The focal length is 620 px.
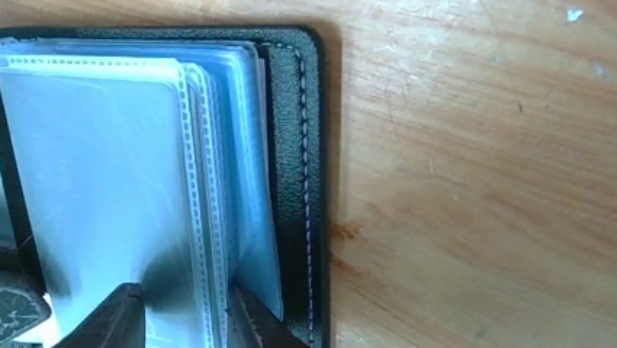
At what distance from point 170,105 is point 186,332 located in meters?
0.057

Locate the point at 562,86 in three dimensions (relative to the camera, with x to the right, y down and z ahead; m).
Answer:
(0.038, -0.013, 0.104)

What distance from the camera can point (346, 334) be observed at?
14.1 cm

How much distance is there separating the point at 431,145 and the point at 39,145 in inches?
3.45

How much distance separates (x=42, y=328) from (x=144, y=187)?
71 millimetres

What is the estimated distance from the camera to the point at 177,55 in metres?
0.122

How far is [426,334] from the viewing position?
131 millimetres

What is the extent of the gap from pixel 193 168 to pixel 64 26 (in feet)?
0.194

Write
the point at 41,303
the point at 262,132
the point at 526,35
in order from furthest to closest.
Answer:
the point at 41,303 → the point at 262,132 → the point at 526,35

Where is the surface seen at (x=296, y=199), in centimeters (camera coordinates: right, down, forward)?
(-0.3, 0.5, 12.9)

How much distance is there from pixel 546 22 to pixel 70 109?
93mm

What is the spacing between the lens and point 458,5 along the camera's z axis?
0.108m

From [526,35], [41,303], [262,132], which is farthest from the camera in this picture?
[41,303]

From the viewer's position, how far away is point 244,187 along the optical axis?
0.419 feet

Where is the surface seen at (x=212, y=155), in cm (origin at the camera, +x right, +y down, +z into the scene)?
(-1.9, -0.4, 12.4)

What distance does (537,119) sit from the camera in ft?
0.353

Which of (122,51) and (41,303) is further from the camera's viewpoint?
(41,303)

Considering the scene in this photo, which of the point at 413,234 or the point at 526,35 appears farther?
the point at 413,234

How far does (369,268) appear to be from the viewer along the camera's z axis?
0.132m

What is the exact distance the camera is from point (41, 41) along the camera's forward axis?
0.140 metres

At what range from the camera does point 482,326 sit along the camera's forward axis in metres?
0.124
